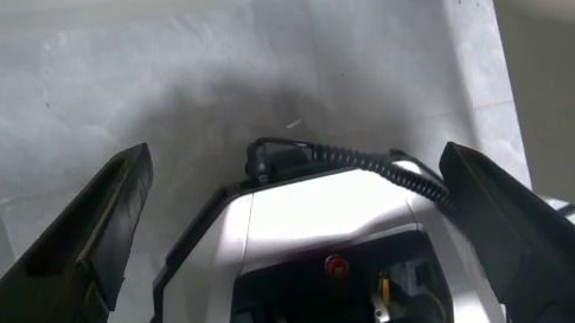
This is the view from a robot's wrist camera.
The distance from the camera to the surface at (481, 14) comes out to 75 cm.
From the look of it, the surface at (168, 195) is 66 cm from the camera.
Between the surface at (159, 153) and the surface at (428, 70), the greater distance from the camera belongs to the surface at (428, 70).
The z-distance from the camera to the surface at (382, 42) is 71 cm.
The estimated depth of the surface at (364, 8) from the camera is 68 cm.
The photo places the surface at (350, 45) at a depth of 69 cm.
